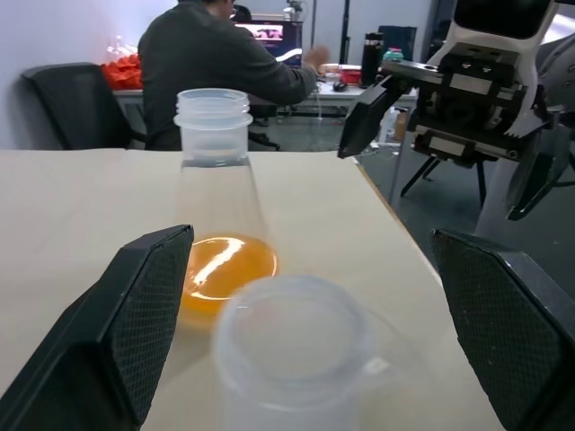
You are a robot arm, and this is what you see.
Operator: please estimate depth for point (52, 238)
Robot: 36.3 cm, roughly.
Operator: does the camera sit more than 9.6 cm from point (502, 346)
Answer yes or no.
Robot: no
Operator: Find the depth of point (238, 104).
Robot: 21.6 cm.
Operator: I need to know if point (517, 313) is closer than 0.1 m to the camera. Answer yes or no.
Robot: yes
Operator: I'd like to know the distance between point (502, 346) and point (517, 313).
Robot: Looks like 0.9 cm.
